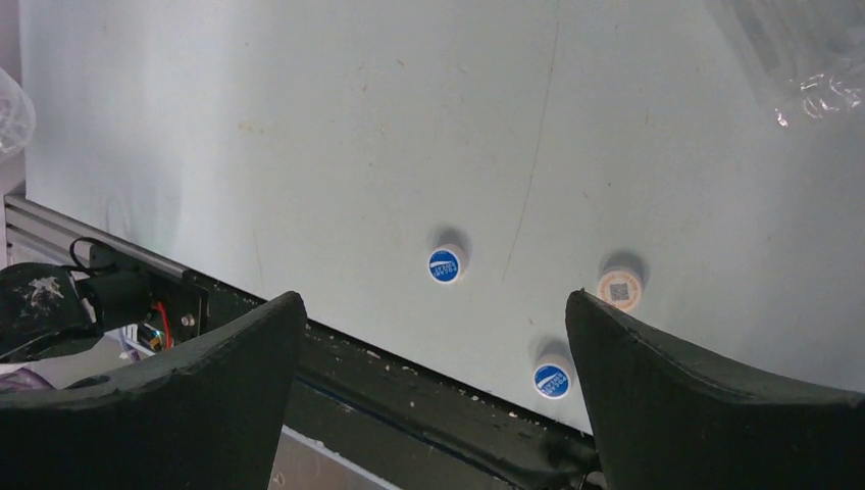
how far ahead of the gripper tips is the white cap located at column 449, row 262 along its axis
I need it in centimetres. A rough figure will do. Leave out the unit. 12
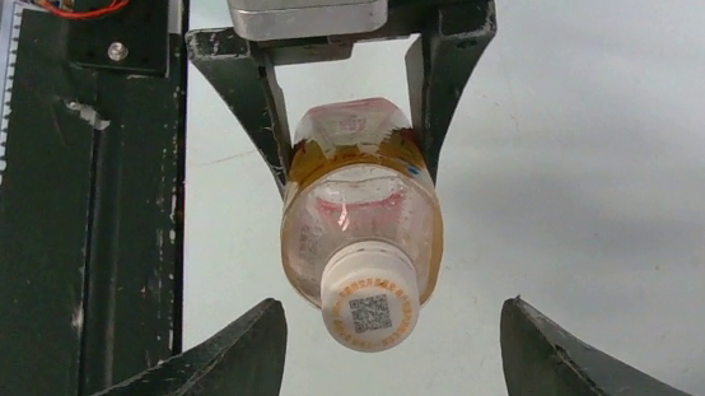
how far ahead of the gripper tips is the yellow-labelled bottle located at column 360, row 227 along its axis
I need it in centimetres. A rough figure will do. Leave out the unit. 4
